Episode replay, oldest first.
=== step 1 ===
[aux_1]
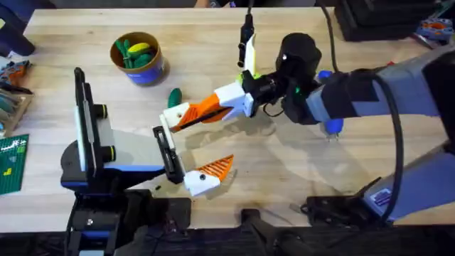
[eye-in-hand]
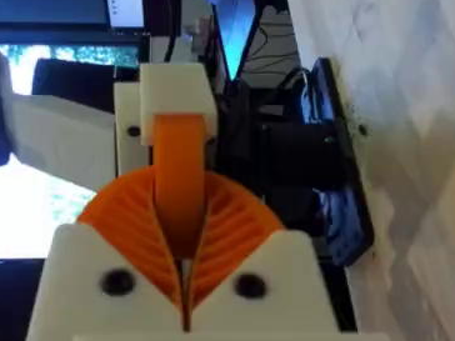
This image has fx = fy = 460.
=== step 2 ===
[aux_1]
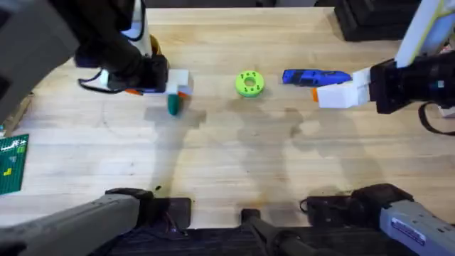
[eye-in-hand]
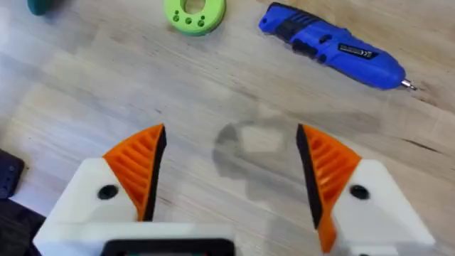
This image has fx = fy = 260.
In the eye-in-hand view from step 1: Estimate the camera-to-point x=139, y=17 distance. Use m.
Point x=139, y=17 has a depth from the camera of 2.098 m.
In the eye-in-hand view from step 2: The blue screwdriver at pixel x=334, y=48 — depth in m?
From the lens, the blue screwdriver at pixel x=334, y=48 is about 0.338 m away.
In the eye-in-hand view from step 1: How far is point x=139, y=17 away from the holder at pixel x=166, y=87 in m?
The vector from point x=139, y=17 to the holder at pixel x=166, y=87 has a length of 2.024 m.
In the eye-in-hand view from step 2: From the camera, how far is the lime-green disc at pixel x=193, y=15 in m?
The z-distance from the camera to the lime-green disc at pixel x=193, y=15 is 0.377 m.
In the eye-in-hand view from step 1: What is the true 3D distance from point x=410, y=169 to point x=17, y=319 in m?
Going straight from point x=410, y=169 to point x=17, y=319 covers 1.846 m.
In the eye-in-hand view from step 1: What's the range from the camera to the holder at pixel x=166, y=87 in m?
From the lens, the holder at pixel x=166, y=87 is about 0.229 m away.
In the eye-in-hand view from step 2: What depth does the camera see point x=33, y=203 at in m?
The z-distance from the camera to point x=33, y=203 is 0.437 m.
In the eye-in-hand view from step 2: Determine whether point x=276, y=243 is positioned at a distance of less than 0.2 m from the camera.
nope
